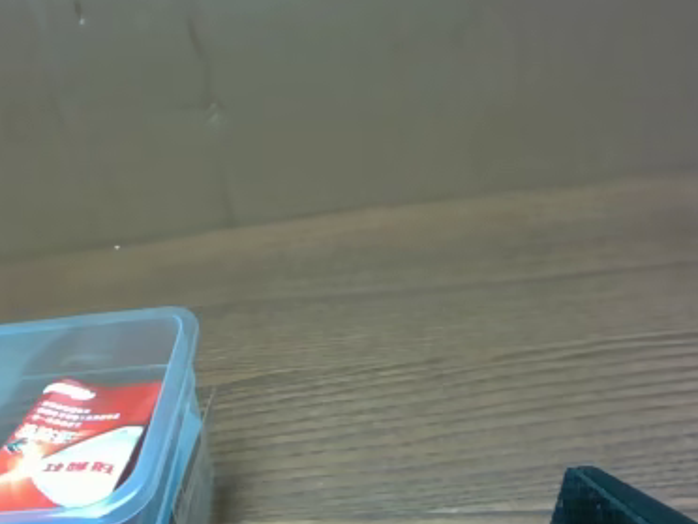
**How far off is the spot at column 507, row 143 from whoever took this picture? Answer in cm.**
roughly 61.1 cm

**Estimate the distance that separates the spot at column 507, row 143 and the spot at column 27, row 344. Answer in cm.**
roughly 46.9 cm

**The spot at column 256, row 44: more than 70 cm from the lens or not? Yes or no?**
no

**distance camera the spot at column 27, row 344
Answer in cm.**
roughly 31.0 cm

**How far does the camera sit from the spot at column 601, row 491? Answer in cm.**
roughly 8.7 cm

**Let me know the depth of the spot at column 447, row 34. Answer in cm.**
roughly 56.1 cm

